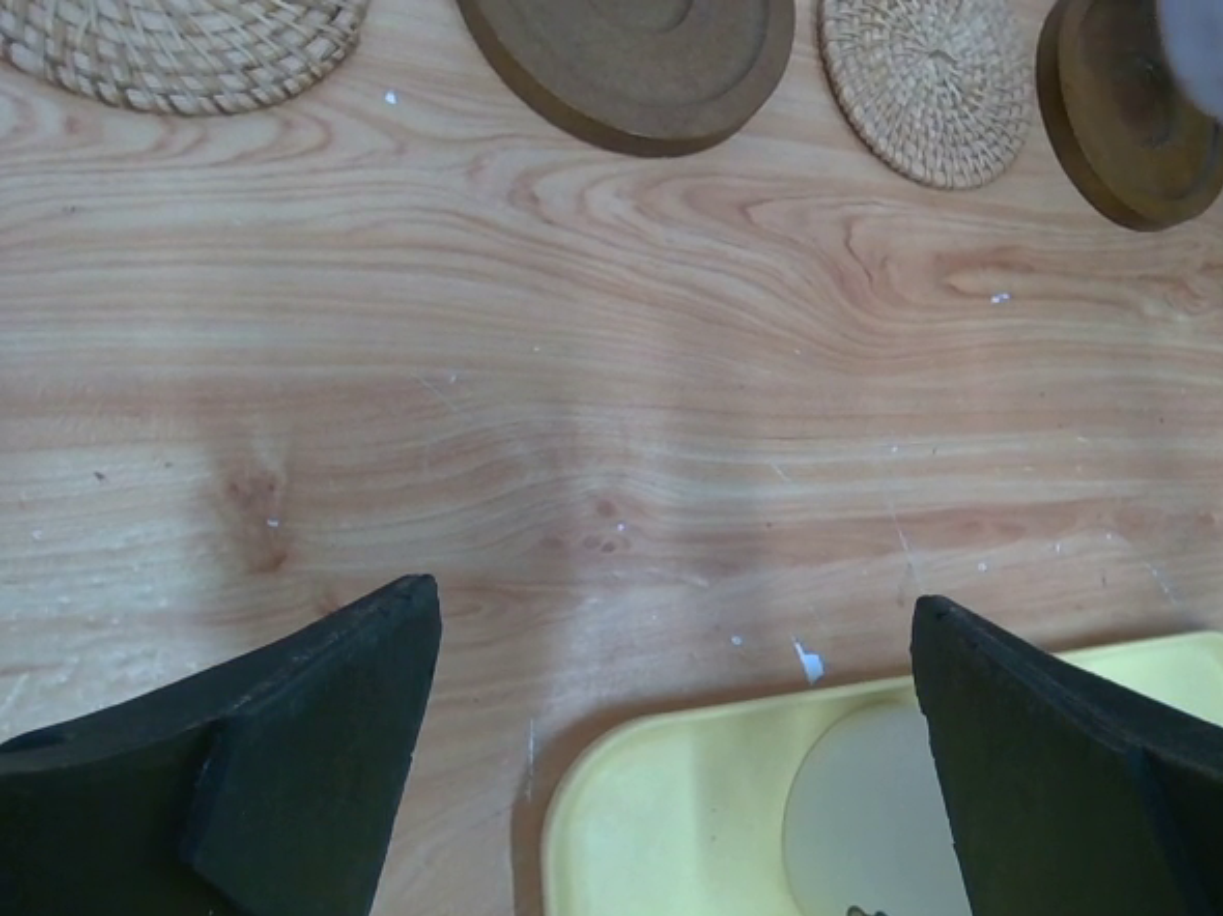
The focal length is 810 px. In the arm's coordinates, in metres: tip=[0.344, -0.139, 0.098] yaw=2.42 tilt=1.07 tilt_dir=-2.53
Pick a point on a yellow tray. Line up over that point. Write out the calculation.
Yellow tray: pixel (666, 892)
Where the gripper would land: (551, 609)
Gap right in the picture ~ 0.037 m
Gap up in the picture ~ -0.080 m
Picture right, in the arm's axes = (cos(yaw), sin(yaw)) = (cos(2.42), sin(2.42)) = (-0.751, 0.661)
Picture up, in the arm's axes = (-sin(yaw), cos(yaw)) = (-0.661, -0.751)
Move = gap right * picture right + gap up * picture up = 0.037 * (-0.751, 0.661) + (-0.080) * (-0.661, -0.751) = (0.025, 0.085) m
Goal = tip + move = (0.344, -0.139) + (0.025, 0.085) = (0.369, -0.054) m
Distance to move = sqrt(0.025**2 + 0.085**2) = 0.089 m
Lined up before the move (within 0.02 m)? 0.089 >= 0.02, so no
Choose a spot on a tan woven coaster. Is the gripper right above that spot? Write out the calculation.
Tan woven coaster: pixel (927, 73)
Where the gripper would land: (551, 609)
Gap right in the picture ~ 0.127 m
Gap up in the picture ~ 0.197 m
Picture right, in the arm's axes = (cos(yaw), sin(yaw)) = (cos(2.42), sin(2.42)) = (-0.751, 0.661)
Picture up, in the arm's axes = (-sin(yaw), cos(yaw)) = (-0.661, -0.751)
Move = gap right * picture right + gap up * picture up = 0.127 * (-0.751, 0.661) + 0.197 * (-0.661, -0.751) = (-0.226, -0.064) m
Goal = tip + move = (0.344, -0.139) + (-0.226, -0.064) = (0.118, -0.203) m
Distance to move = sqrt((-0.226)**2 + (-0.064)**2) = 0.235 m
Lined up (within 0.02 m)? 0.235 >= 0.02, so no
